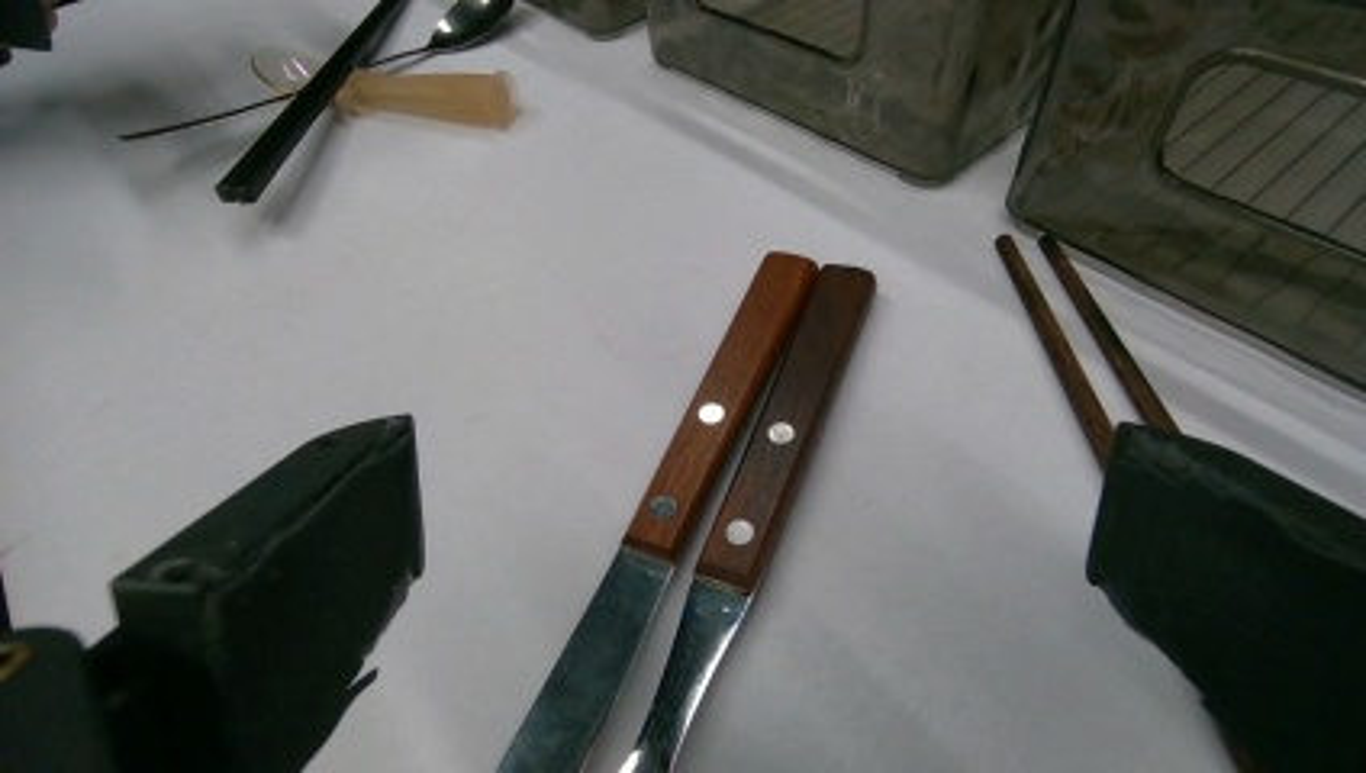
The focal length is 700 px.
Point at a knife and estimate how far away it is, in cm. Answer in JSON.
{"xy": [575, 700], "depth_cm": 12.9}
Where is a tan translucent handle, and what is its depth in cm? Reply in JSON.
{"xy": [459, 98], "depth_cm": 28.6}
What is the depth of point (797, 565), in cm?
14.9
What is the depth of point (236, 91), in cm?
33.0
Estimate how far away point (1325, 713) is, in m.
0.063
